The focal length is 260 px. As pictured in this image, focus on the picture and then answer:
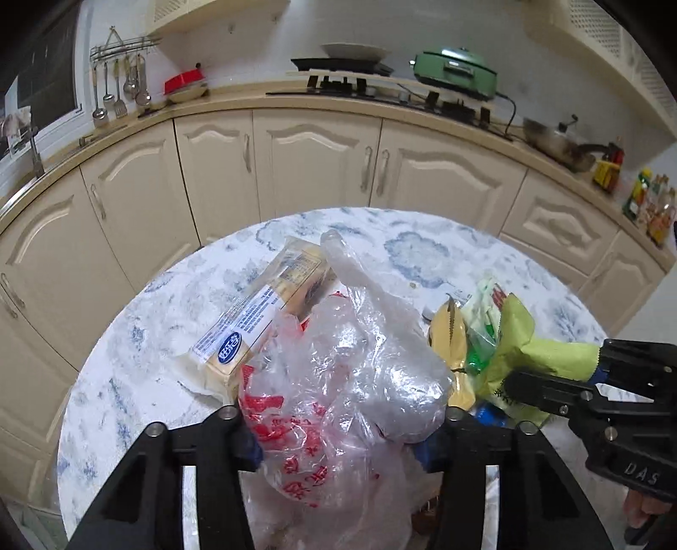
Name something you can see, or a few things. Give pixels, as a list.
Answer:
- crumpled clear plastic bag (351, 372)
- cream snack packet (254, 325)

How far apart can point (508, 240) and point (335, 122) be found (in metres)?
0.602

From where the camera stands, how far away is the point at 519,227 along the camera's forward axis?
0.640 meters

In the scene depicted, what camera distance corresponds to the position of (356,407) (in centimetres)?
7.8

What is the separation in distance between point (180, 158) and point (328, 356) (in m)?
1.045

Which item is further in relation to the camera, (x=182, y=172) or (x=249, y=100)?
(x=182, y=172)

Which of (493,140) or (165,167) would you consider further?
(165,167)

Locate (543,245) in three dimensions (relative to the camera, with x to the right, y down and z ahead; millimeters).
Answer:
(625, -163, 644)

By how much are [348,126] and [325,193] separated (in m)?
0.223

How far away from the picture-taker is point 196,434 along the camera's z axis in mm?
72

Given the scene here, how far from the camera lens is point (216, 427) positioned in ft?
0.231

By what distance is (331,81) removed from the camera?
0.596 metres

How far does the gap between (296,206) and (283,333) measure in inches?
31.16

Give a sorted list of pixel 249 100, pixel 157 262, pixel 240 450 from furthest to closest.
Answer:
pixel 157 262, pixel 249 100, pixel 240 450

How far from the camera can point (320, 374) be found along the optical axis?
3.45 inches

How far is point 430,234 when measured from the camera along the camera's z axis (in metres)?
0.230

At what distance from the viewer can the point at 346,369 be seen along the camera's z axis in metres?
0.087

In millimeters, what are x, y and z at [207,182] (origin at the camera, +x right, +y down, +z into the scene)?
(-490, -419, 822)
